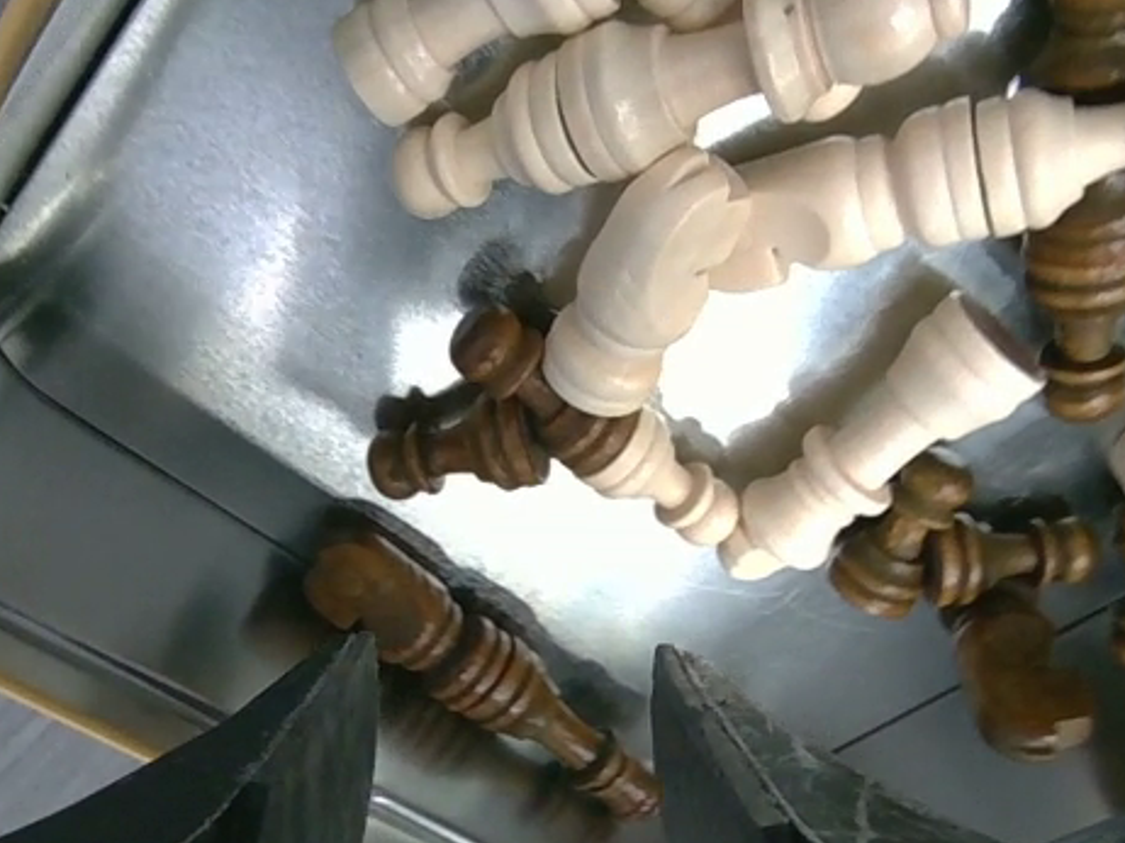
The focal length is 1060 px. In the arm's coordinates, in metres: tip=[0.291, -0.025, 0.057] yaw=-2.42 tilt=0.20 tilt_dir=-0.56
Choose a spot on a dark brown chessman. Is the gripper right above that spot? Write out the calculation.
Dark brown chessman: at (373, 590)
Spot straight below the gripper: (521, 489)
Gap right in the picture: about -0.024 m
Gap up in the picture: about -0.012 m
Picture right, in the arm's axes = (cos(yaw), sin(yaw)) = (cos(-2.42), sin(-2.42)) = (-0.751, -0.661)
Picture up, in the arm's axes = (-sin(yaw), cos(yaw)) = (0.661, -0.751)
Move = gap right * picture right + gap up * picture up = -0.024 * (-0.751, -0.661) + (-0.012) * (0.661, -0.751) = (0.010, 0.025) m
New position = tip + move = (0.291, -0.025) + (0.010, 0.025) = (0.301, 0.000) m
Distance to move = sqrt(0.010^2 + 0.025^2) = 0.027 m
Lined up (within 0.02 m)? 0.027 >= 0.02, so no
